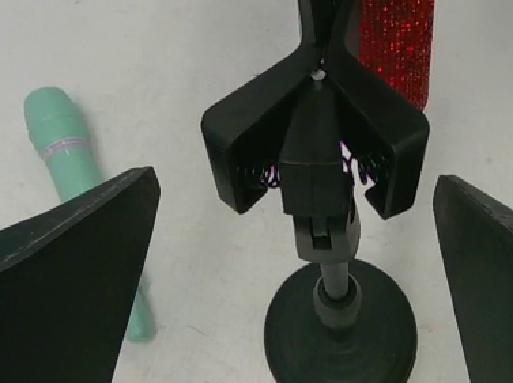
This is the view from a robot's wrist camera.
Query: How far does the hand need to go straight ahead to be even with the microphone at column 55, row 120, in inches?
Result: 7.9in along the approach axis.
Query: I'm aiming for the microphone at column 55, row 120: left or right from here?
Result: It's left for the microphone at column 55, row 120.
